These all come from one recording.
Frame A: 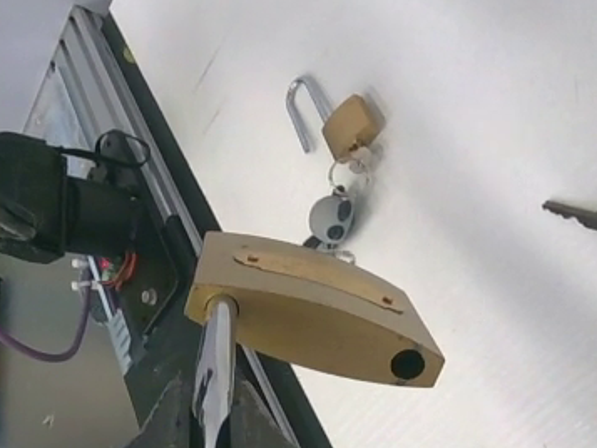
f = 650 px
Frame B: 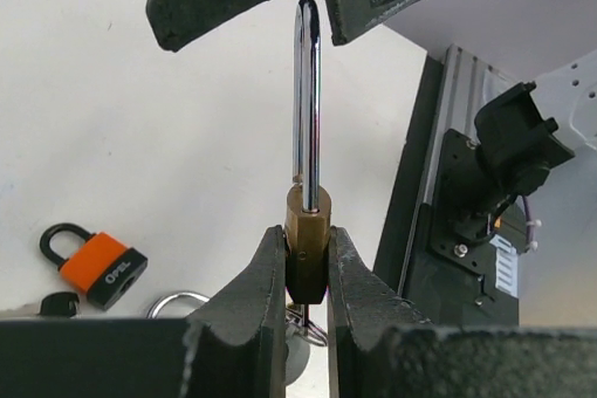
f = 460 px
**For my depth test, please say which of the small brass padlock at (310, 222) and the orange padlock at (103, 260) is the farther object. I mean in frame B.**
orange padlock

